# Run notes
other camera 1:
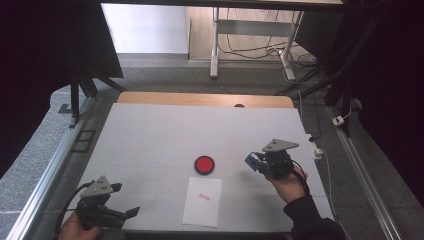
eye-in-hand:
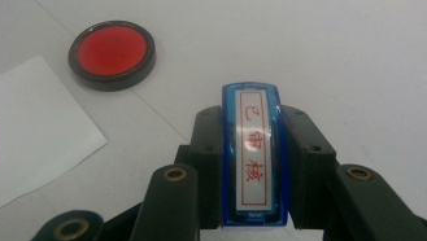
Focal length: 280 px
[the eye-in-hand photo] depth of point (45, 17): 0.269 metres
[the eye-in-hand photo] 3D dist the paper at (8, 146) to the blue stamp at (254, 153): 0.195 metres
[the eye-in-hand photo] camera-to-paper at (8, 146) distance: 0.203 metres
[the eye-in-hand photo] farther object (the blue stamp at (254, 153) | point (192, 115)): point (192, 115)
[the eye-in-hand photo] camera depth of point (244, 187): 0.084 metres
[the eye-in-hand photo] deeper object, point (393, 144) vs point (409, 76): point (409, 76)
